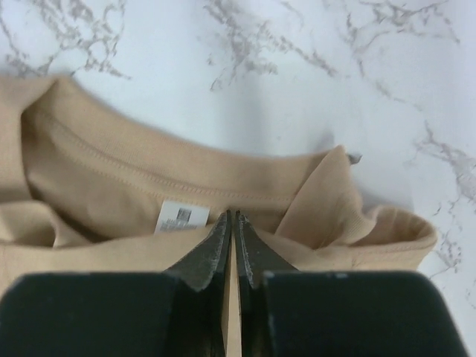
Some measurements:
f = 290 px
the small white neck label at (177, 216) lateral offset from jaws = left: 3 centimetres
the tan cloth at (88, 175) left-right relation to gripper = left
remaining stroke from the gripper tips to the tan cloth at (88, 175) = 2 centimetres
